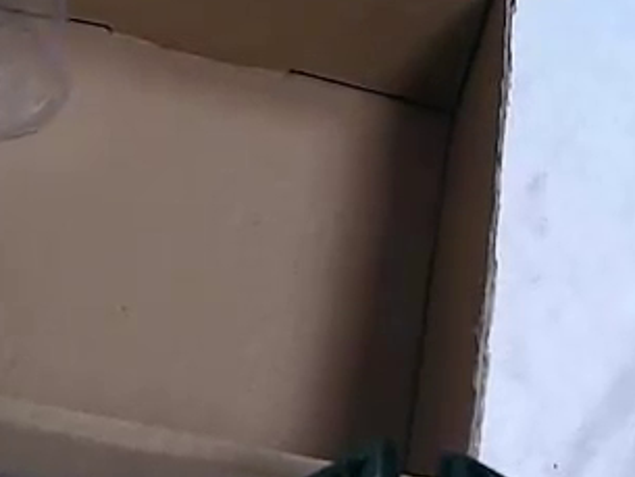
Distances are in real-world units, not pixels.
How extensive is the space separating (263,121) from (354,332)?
8.8 cm

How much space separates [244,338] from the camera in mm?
273

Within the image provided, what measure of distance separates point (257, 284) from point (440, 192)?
72 millimetres

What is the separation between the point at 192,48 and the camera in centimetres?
34.1

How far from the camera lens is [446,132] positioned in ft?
1.091

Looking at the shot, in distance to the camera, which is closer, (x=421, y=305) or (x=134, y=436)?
(x=134, y=436)

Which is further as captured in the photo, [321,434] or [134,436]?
[321,434]

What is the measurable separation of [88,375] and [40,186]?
0.068 meters

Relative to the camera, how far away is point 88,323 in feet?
0.891

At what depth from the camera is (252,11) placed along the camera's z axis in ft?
1.065

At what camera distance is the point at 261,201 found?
306 millimetres

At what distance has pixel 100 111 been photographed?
0.322 metres

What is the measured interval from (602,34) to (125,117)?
0.183 metres

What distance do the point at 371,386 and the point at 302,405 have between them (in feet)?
0.067

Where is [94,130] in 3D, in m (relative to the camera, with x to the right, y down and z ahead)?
(-0.069, -0.033, 0.316)

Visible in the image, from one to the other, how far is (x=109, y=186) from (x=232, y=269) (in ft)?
0.154

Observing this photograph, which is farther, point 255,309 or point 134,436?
point 255,309

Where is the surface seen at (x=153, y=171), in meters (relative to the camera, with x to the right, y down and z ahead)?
(-0.051, -0.020, 0.308)

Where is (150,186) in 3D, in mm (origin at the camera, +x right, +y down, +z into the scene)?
(-51, -15, 305)

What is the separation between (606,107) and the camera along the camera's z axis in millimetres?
338

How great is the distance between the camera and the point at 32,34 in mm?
298
